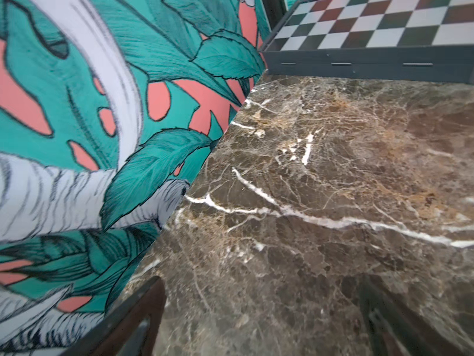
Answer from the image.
[request] How far does the black-and-white chessboard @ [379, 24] sit from the gripper fingertips?
[reply] 271 millimeters
